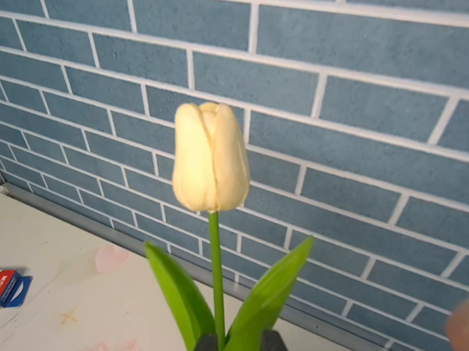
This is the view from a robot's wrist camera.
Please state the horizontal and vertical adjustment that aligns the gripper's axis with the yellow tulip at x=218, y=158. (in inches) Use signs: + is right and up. (-0.2, 1.8)
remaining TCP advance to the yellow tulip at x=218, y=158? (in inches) 1.6
